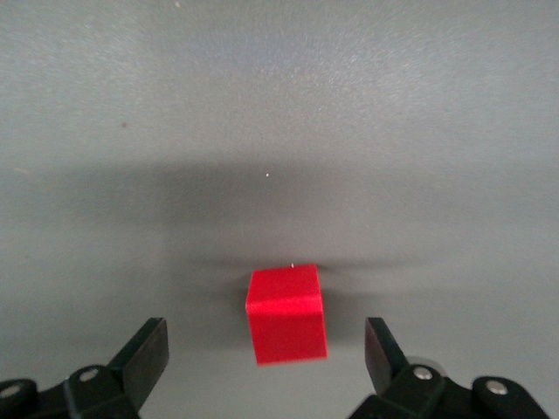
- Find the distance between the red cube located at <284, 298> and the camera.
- 15.4 centimeters.
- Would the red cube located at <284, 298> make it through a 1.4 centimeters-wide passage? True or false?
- False.
